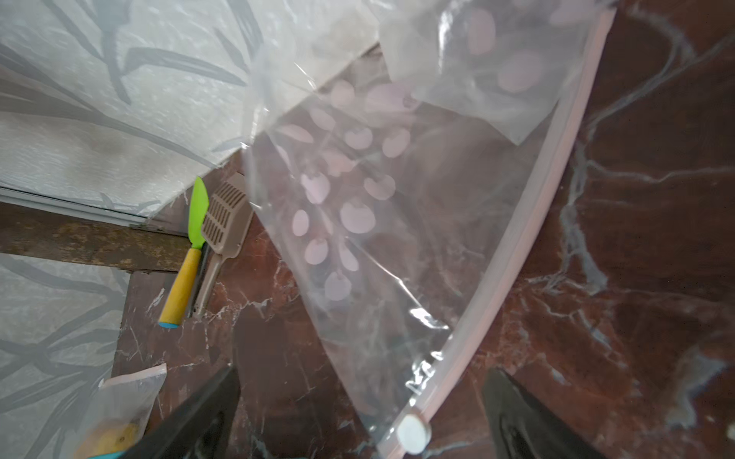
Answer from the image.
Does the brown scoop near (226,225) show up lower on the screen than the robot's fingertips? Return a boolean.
false
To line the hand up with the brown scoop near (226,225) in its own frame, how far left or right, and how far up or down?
16.7 centimetres left / 4.9 centimetres down
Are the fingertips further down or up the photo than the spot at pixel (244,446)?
up
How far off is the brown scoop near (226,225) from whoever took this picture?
31.9 centimetres
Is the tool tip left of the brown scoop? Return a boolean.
false
